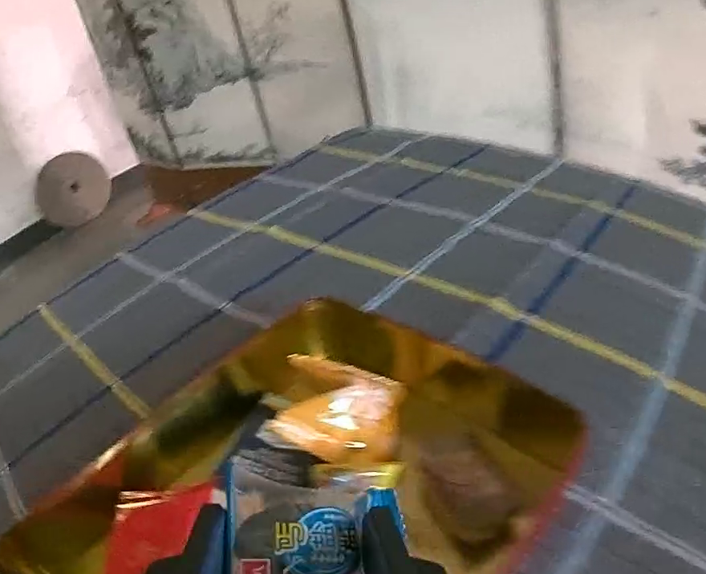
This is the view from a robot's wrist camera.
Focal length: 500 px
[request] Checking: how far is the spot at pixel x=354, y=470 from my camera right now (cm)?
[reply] ~20.4 cm
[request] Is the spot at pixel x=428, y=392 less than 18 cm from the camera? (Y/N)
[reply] N
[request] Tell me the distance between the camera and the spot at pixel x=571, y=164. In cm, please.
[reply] ~56.8 cm
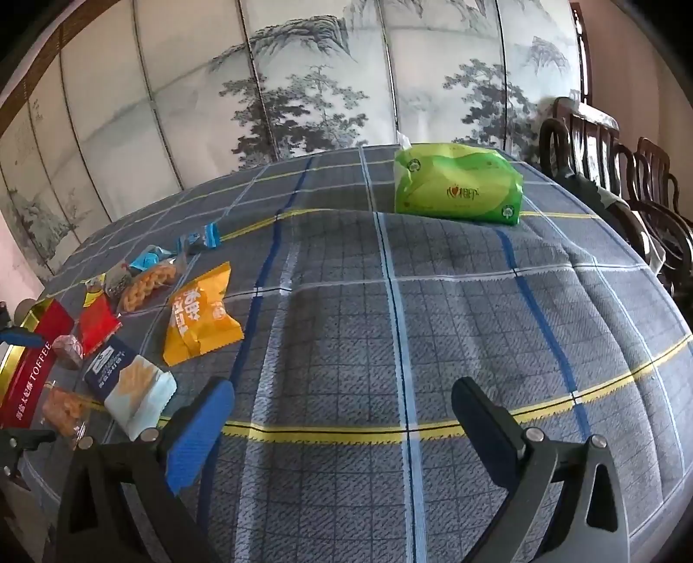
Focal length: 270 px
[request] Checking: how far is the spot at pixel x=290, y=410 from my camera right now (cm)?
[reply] ~12.9 cm
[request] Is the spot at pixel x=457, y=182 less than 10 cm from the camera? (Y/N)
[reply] N
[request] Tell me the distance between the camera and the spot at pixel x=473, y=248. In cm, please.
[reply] ~19.2 cm
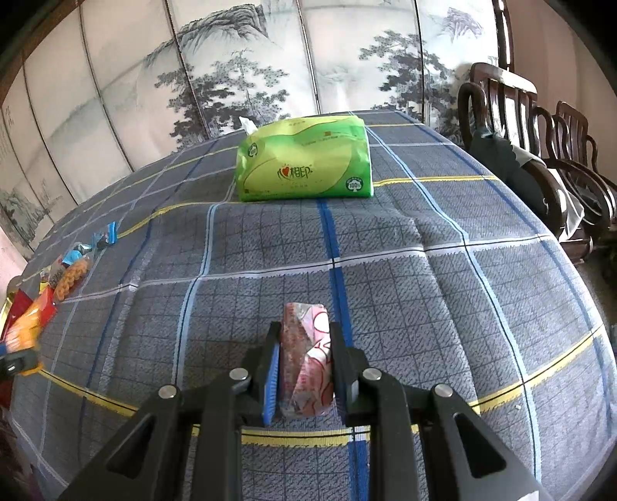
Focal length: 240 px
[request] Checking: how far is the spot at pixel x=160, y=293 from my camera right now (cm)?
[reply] ~16.6 cm
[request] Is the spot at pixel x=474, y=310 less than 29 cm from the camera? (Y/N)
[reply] Y
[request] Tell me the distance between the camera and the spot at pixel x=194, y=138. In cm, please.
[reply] ~85.2 cm
